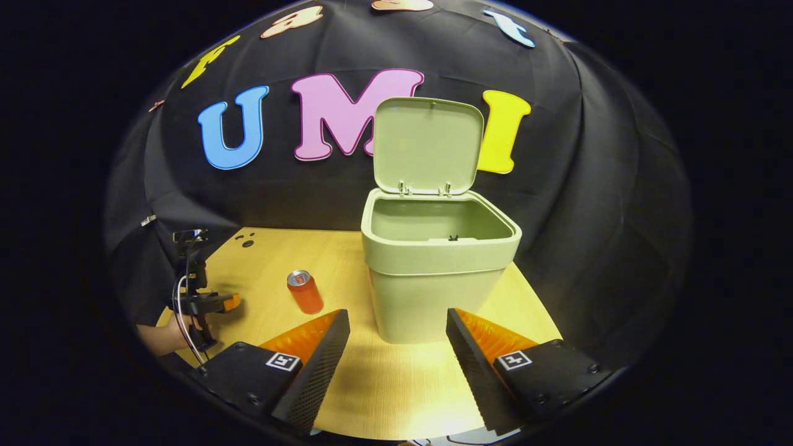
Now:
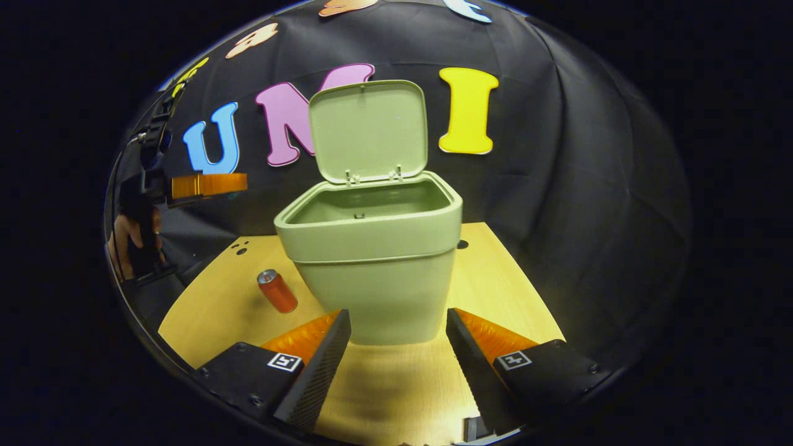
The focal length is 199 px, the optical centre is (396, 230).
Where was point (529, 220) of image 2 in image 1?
[530, 234]
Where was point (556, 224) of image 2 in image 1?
[555, 240]
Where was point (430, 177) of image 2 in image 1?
[476, 198]
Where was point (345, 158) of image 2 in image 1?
[401, 169]
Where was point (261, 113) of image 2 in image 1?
[295, 103]
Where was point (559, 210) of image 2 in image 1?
[559, 229]
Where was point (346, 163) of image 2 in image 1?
[400, 174]
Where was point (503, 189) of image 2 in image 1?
[514, 205]
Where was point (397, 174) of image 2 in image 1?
[446, 191]
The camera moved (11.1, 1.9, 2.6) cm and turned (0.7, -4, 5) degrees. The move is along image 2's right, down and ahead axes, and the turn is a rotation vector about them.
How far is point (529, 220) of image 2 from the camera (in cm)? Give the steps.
Same point in image 1: (530, 234)
Lens distortion: too large to triangulate
Depth by eye ≈ 64.8 cm
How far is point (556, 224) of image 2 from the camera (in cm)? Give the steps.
Same point in image 1: (555, 240)
Lens distortion: too large to triangulate
Depth by eye ≈ 52.4 cm
